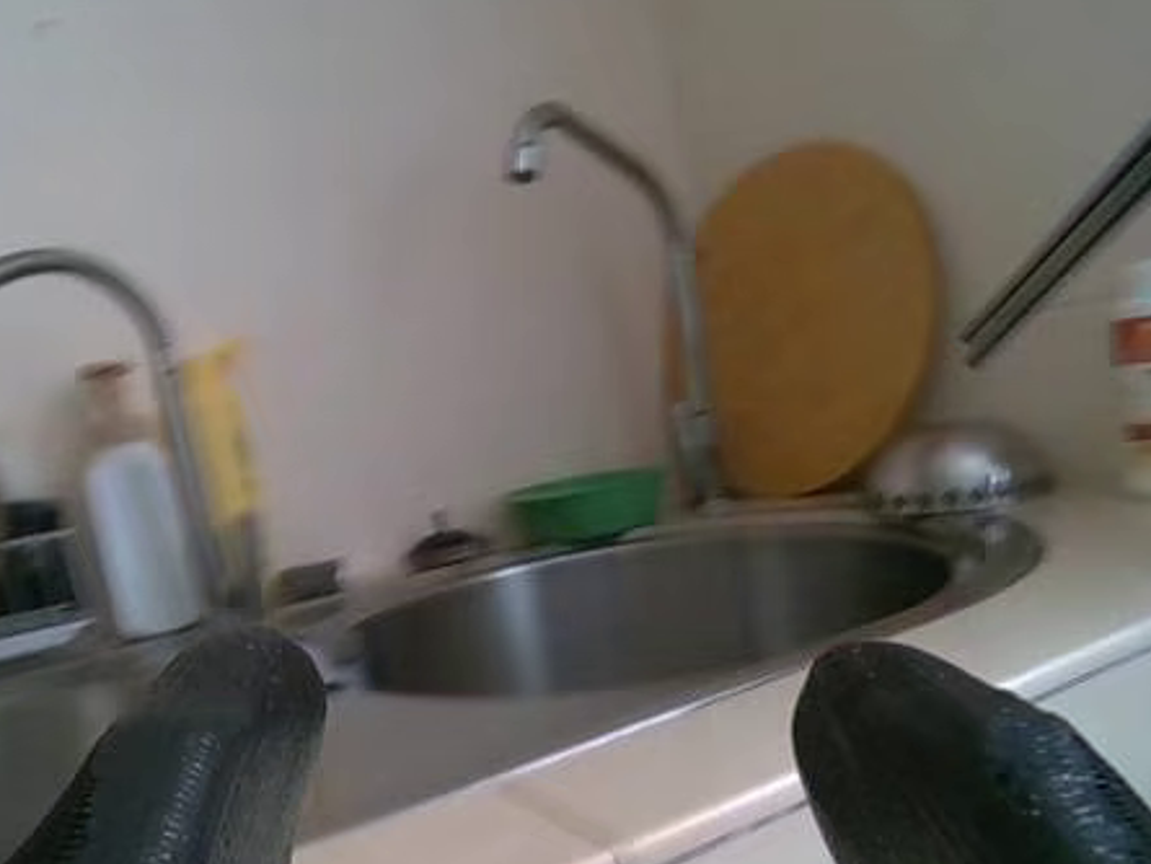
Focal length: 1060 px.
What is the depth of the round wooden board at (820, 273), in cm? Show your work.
Real size ≈ 28.4 cm
Edge pixels: (807, 146), (842, 478)
Size in the image = √((842 - 807)² + (478 - 146)²) = 334 px
Depth = focal length · real size / size in the image = 1060 · 28.4 / 334 = 90.1 cm
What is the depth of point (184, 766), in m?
0.07
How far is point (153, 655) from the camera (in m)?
0.70
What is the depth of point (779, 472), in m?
0.88
